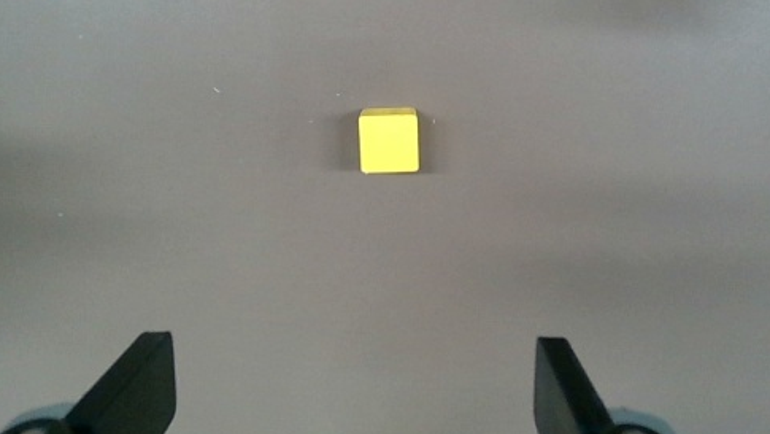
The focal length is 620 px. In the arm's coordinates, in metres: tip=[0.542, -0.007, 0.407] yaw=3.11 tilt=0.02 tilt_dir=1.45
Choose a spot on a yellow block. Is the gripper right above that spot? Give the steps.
Yellow block: at (388, 129)
Spot straight below the gripper: (384, 142)
Gap right in the picture ≈ 0.003 m
Gap up in the picture ≈ 0.011 m
Picture right, in the arm's axes = (cos(yaw), sin(yaw)) = (cos(3.11), sin(3.11)) = (-1.000, 0.032)
Picture up, in the arm's axes = (-sin(yaw), cos(yaw)) = (-0.032, -1.000)
Move = gap right × picture right + gap up × picture up = 0.003 × (-1.000, 0.032) + 0.011 × (-0.032, -1.000) = (-0.003, -0.011) m
Goal = tip + move = (0.542, -0.007) + (-0.003, -0.011) = (0.539, -0.018) m
Distance to move = √((-0.003)² + (-0.011)²) = 0.011 m
Lined up (within 0.02 m)? 0.011 < 0.02, so yes
